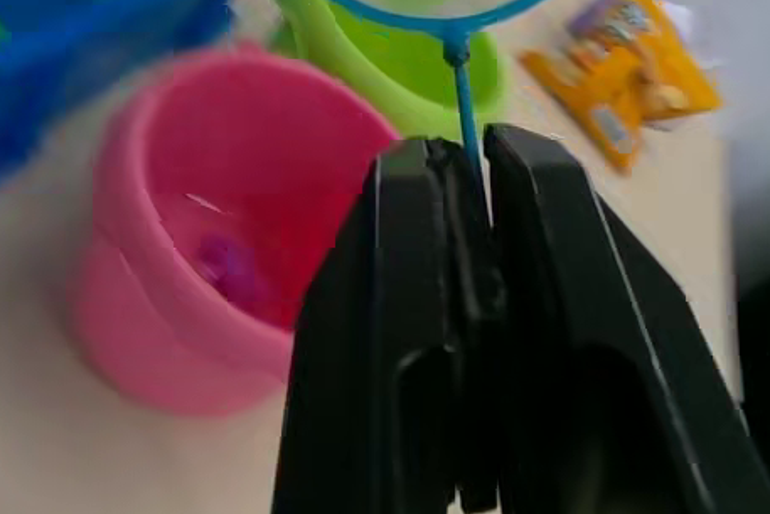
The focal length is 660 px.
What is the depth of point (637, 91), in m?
0.551
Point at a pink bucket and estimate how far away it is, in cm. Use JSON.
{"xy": [223, 187], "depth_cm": 26.0}
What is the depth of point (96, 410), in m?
0.225
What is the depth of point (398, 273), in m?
0.063
